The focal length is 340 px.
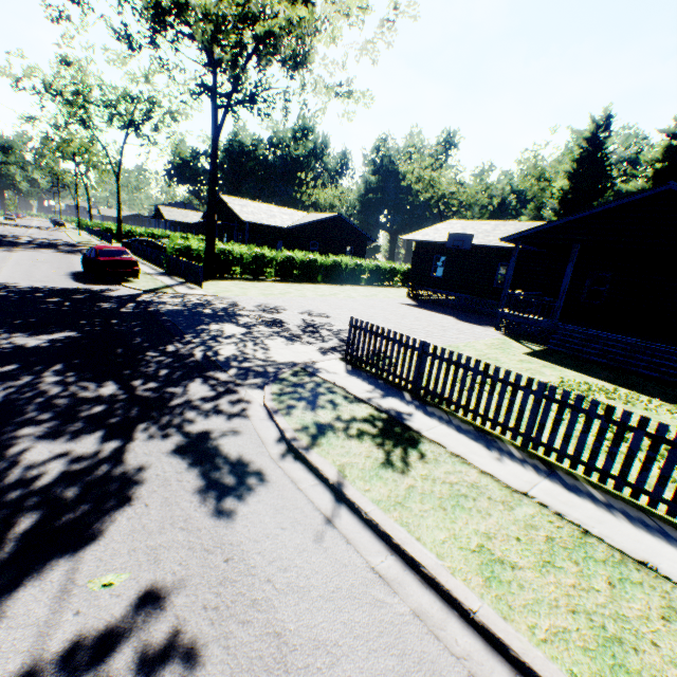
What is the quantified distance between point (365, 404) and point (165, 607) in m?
4.50

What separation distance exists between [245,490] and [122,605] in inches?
62.7

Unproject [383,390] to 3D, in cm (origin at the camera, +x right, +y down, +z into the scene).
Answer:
(100, 116, 752)

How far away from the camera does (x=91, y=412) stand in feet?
17.7

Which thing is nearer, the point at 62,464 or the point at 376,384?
the point at 62,464

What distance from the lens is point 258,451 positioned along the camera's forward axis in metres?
4.98

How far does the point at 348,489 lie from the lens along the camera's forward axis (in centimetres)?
427

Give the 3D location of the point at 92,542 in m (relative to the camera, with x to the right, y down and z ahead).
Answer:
(-2.36, 1.95, 3.25)

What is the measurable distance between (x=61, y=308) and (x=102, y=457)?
934 cm

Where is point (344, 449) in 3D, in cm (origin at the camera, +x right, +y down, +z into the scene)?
(9, 167, 512)

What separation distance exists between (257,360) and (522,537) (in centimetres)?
650

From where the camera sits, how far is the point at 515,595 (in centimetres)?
315

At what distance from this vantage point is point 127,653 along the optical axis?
2.44 meters

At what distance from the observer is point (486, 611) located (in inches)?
116

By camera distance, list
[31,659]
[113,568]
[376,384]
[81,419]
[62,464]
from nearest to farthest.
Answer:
[31,659] < [113,568] < [62,464] < [81,419] < [376,384]

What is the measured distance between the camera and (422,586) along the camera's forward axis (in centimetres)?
325

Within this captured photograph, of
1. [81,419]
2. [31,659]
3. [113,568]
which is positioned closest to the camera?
[31,659]

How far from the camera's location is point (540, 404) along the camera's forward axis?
5758 millimetres

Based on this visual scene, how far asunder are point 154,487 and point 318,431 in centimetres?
241

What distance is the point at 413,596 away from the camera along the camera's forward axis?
3.14m

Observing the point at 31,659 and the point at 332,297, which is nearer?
the point at 31,659

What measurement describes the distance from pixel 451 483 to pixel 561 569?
142 centimetres

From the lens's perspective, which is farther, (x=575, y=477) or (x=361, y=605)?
(x=575, y=477)
